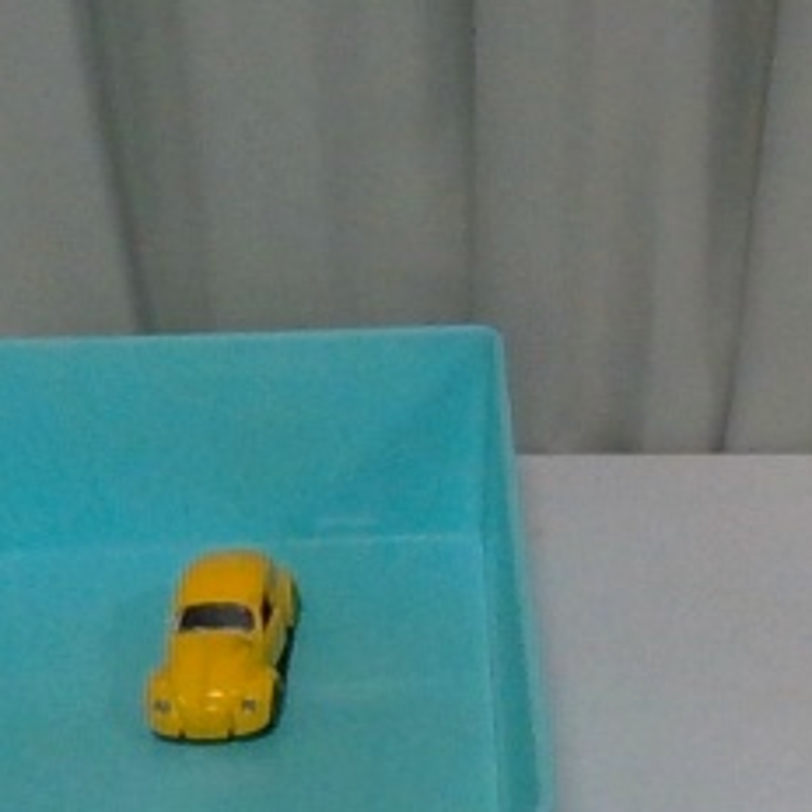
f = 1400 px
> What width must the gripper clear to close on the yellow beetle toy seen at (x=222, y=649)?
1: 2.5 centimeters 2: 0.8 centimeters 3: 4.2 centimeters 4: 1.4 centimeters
3
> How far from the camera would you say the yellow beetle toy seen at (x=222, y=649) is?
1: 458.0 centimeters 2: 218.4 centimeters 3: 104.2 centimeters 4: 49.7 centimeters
4
